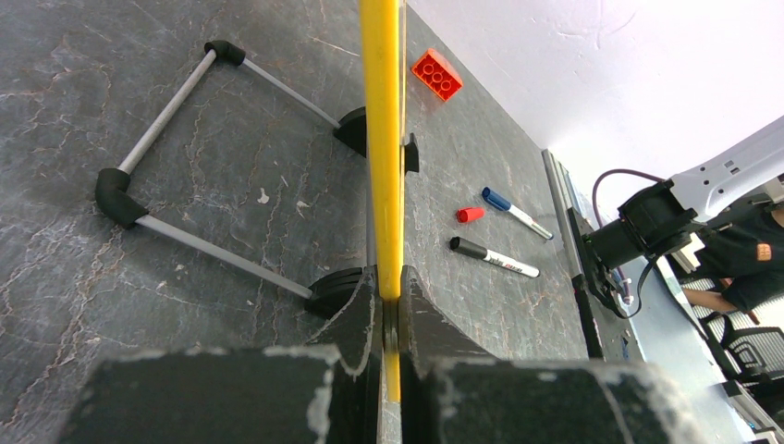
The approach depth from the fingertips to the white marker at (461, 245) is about 116 mm.
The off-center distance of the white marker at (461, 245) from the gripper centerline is 55 mm right.
